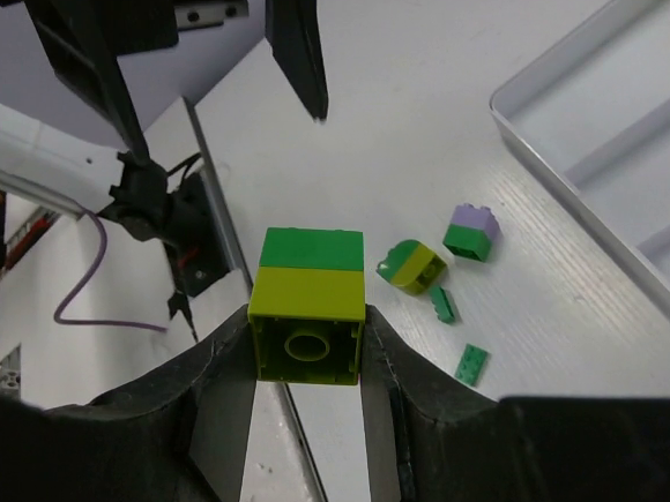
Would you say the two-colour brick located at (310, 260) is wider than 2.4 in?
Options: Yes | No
No
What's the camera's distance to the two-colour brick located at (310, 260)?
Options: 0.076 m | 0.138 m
0.138 m
